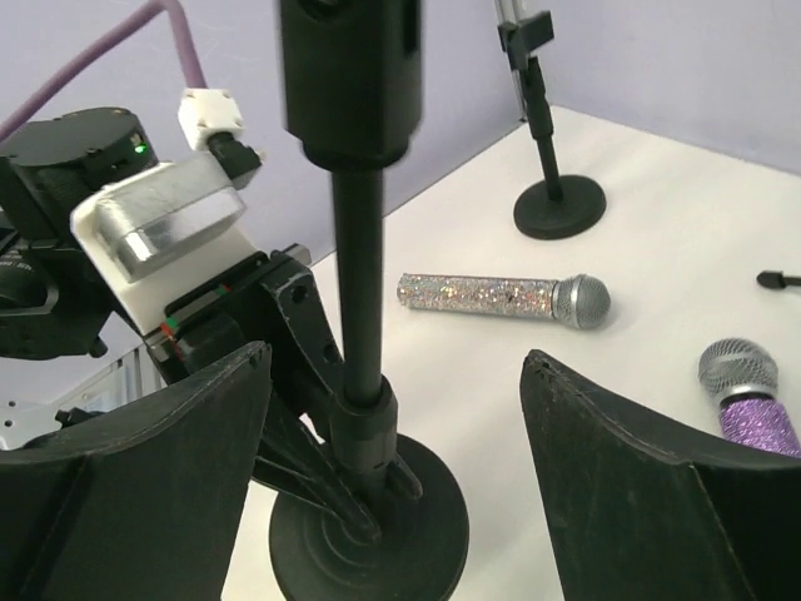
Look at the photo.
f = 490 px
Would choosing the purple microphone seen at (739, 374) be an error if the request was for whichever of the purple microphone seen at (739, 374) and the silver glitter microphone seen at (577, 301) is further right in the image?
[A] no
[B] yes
A

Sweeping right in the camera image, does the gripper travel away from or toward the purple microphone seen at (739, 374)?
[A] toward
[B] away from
A

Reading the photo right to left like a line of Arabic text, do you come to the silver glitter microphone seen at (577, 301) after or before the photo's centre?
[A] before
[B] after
A

